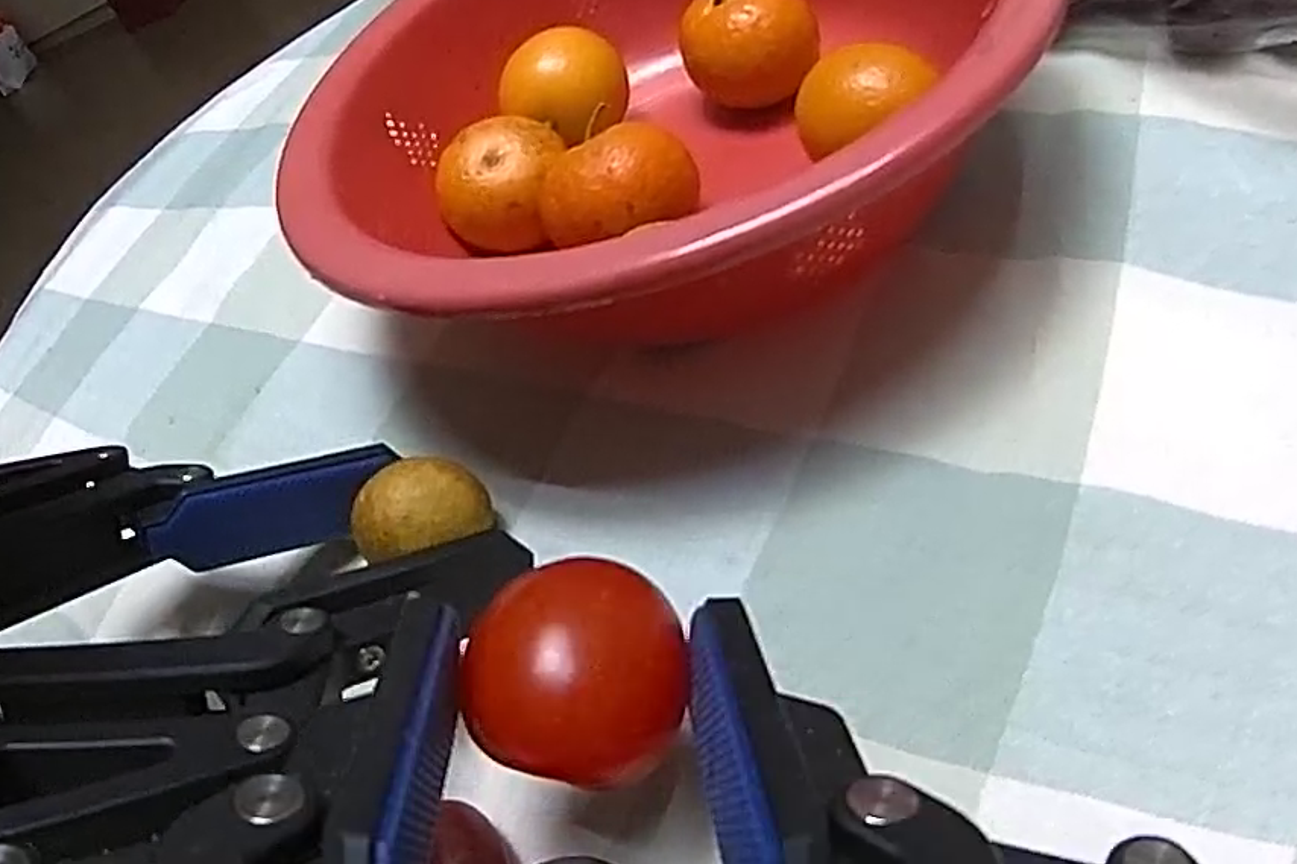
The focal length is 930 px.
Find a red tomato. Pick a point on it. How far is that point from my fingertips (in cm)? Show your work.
Where the fingertips would meet: at (576, 646), depth ≈ 12.9 cm
Red tomato: at (576, 674), depth ≈ 10.9 cm
Ahead = object depth − fingertip depth = 10.9 − 12.9 = -2.0 cm
Right of the fingertips ≈ 0.0 cm
Down from the fingertips ≈ -0.2 cm
Straight-line distance = √(ahead² + right² + down²) = √((-2.0)² + 0.0² + (-0.2)²) = 2.0 cm
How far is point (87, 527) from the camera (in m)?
0.172
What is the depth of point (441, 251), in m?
0.235
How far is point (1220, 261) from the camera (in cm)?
16.0
